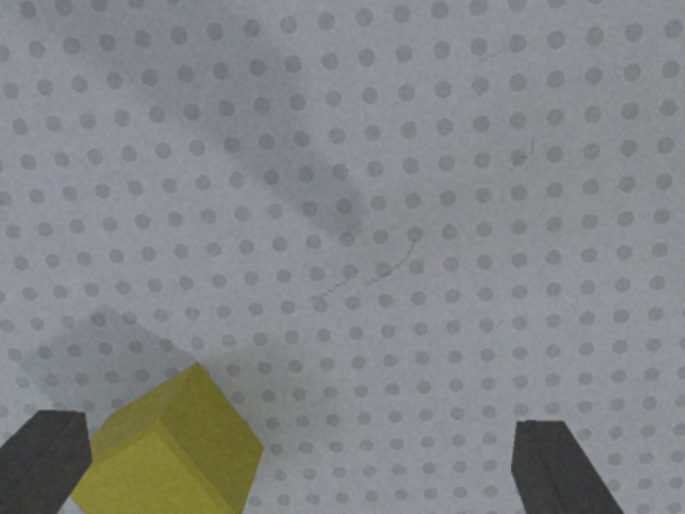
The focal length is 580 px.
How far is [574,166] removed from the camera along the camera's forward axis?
139mm

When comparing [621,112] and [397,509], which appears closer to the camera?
[621,112]

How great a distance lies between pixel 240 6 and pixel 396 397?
0.353ft

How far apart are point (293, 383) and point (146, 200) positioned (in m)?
0.063

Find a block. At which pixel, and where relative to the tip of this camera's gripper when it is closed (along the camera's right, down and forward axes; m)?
(171,453), offset (-0.031, 0.012, 0.030)

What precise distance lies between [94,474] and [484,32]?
0.136 meters

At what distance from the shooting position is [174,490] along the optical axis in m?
0.135

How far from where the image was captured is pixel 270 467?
0.169 m

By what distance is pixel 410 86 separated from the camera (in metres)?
0.136

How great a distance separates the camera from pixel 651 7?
12.8 cm

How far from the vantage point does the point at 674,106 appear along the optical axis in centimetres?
13.3

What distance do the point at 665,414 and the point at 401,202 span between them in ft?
0.309

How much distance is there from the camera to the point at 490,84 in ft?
0.443

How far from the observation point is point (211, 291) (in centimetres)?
15.5

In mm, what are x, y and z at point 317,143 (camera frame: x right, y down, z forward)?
(-6, -28, 142)

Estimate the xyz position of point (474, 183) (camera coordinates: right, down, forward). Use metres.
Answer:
(0.033, -0.018, 0.142)

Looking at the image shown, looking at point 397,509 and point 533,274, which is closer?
point 533,274
